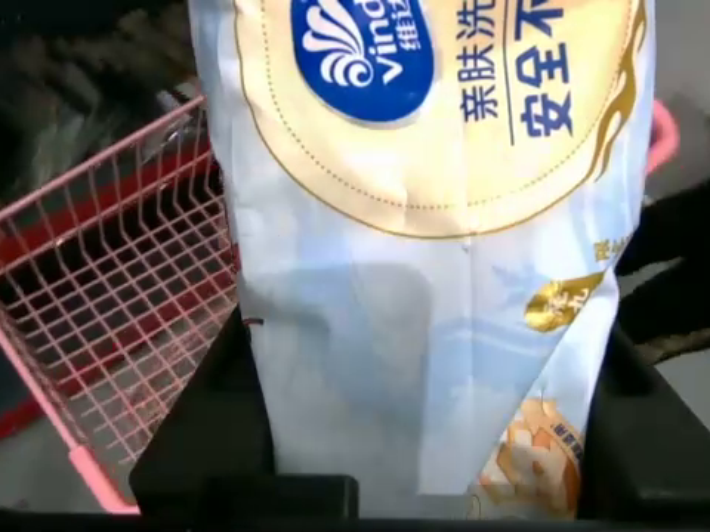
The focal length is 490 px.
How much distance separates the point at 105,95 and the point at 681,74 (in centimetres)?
201.0

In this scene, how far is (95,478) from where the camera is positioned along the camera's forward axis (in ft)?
1.26

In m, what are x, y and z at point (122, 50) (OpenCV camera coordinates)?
(-0.361, -0.334, 0.768)

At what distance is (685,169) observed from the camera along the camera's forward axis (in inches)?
64.90

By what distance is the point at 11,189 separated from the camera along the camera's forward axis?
2.112 feet

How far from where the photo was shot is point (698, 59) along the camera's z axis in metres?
1.87

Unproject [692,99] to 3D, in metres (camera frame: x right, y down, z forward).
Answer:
(1.263, -0.623, 1.787)

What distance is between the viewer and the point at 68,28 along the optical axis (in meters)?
0.74

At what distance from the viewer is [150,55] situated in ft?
2.55

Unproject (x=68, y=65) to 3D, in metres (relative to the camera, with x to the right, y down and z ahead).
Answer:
(-0.418, -0.293, 0.726)

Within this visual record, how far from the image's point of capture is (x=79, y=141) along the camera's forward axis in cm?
67.8

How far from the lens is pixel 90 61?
29.20 inches

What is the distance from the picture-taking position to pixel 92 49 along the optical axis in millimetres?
754
